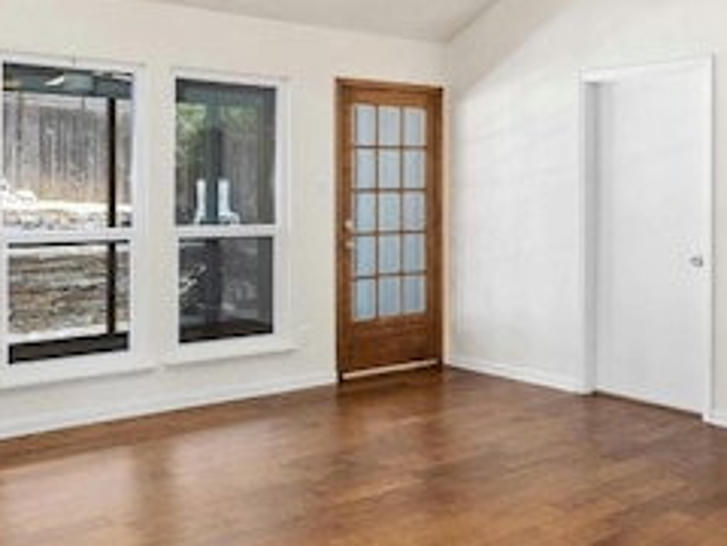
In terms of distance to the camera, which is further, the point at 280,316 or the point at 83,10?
the point at 280,316

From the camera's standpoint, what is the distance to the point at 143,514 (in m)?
3.82

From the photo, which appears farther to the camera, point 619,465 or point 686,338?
point 686,338

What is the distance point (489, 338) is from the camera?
6828 mm

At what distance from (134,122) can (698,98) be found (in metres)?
3.31

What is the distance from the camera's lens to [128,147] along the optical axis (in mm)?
5548

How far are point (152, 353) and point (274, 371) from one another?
0.93m

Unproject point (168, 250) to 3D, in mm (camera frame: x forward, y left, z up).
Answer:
(5586, 1191, 141)

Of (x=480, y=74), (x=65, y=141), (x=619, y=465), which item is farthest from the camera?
(x=480, y=74)

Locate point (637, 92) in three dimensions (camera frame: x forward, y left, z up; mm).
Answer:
(5853, -1700, 1129)

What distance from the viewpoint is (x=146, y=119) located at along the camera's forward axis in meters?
5.47

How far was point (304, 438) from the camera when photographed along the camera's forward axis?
5039 mm

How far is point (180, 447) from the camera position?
4.81 metres

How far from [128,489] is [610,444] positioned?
8.07 ft

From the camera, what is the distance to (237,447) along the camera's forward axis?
484 centimetres

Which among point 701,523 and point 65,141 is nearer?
point 701,523

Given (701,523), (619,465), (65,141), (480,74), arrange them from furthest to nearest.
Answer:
(480,74), (65,141), (619,465), (701,523)

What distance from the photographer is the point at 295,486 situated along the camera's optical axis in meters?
4.21

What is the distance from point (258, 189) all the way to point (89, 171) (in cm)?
118

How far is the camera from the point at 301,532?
143 inches

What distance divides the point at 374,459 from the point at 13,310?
2.46m

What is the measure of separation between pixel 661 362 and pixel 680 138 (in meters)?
1.37

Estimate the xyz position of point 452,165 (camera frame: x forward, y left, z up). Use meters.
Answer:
(7.01, -0.66, 0.81)
